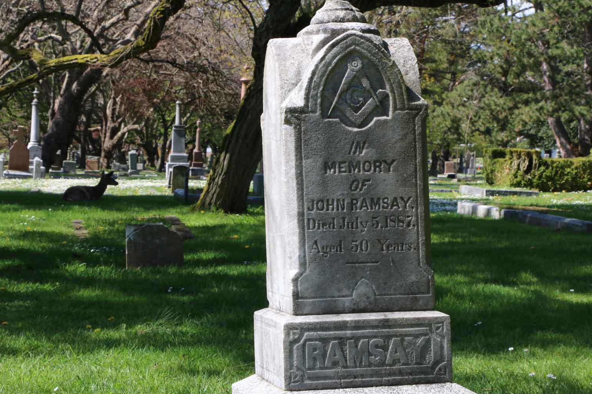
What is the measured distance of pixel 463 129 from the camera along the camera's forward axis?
42041mm

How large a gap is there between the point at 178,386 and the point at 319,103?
2.16m

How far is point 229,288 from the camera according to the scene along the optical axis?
805cm

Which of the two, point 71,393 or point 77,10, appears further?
point 77,10

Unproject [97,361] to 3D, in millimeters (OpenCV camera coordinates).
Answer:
(-1429, 1181, 5354)

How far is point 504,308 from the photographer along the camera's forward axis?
23.9 ft

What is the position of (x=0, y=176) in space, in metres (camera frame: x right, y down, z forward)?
(-12.33, -0.87, 31.13)

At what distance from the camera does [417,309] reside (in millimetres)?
3901

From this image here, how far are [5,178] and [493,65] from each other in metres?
23.3

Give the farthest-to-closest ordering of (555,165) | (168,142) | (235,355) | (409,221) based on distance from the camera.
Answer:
(168,142) → (555,165) → (235,355) → (409,221)

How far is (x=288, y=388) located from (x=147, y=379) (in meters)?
1.57

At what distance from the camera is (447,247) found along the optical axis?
11339mm

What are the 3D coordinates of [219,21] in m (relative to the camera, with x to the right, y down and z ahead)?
(-1.59, -3.66, 15.54)

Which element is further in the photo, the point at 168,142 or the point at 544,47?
the point at 168,142

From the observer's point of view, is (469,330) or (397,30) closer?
(469,330)

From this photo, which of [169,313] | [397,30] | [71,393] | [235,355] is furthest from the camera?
[397,30]

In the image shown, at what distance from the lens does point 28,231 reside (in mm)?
12156

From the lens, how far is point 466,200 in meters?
21.7

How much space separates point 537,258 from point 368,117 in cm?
694

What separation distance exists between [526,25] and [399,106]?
1279 inches

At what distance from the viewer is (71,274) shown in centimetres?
879

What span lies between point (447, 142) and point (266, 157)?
58295 millimetres

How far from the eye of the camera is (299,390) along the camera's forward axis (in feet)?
12.1
